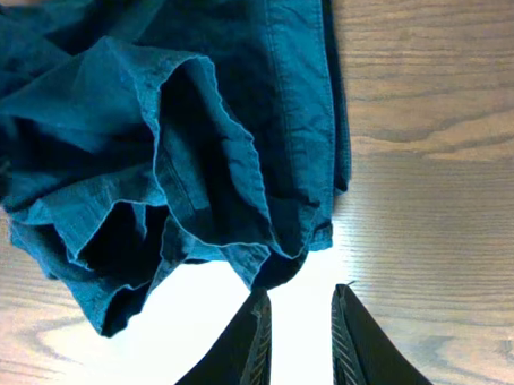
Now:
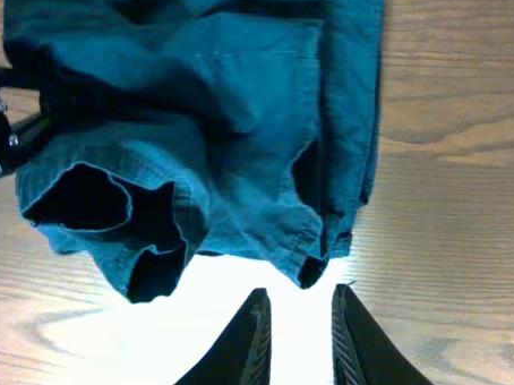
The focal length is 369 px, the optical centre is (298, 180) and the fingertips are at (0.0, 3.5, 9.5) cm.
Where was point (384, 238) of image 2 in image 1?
[374, 237]
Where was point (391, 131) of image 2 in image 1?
[376, 131]
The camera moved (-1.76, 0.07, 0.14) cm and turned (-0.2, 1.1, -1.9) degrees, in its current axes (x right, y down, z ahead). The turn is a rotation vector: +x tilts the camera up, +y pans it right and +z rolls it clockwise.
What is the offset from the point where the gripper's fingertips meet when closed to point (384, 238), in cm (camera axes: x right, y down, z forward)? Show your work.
Match in image 1: (374, 237)
Lens distortion: small
Corrected for the turn = (374, 237) rotated by (0.2, -1.1, 1.9) degrees = (365, 238)
Shift in x = 365 - 384 = -19 px
Pixels from centre = 365 - 298 = 67 px
Depth = (focal length · move right - pixels from centre · move ahead) / shift = (369 · (-1.76) - 67 · 0.14) / (-19) = (-649.44 - 9.38) / (-19) = -658.82 / (-19) = 34.7 cm
Right of the camera = (x - centre x) · depth / focal length = (384 - 298) · 34.7 / 369 = 8.1 cm
Down from the camera = (y - centre y) · depth / focal length = (238 - 180) · 34.7 / 369 = 5.5 cm
Offset = (right, down, depth) - fingertips = (8.1, 5.5, 34.7) - (0.0, 3.5, 9.5) = (8.1, 2.0, 25.2) cm
If I closed now, would that point be between the fingertips? no
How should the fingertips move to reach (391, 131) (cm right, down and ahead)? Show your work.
Match in image 1: (376, 131)
Lens distortion: small
Corrected for the turn = (376, 131) rotated by (0.2, -1.1, 1.9) degrees = (370, 132)
Shift in x = 370 - 391 = -21 px
Pixels from centre = 370 - 298 = 72 px
Depth = (focal length · move right - pixels from centre · move ahead) / shift = (369 · (-1.76) - 72 · 0.14) / (-21) = (-649.44 - 10.08) / (-21) = -659.52 / (-21) = 31.4 cm
Right of the camera = (x - centre x) · depth / focal length = (391 - 298) · 31.4 / 369 = 7.9 cm
Down from the camera = (y - centre y) · depth / focal length = (131 - 180) · 31.4 / 369 = -4.2 cm
Offset = (right, down, depth) - fingertips = (7.9, -4.2, 31.4) - (0.0, 3.5, 9.5) = (7.9, -7.7, 21.9) cm
If I closed now, would that point be between the fingertips? no
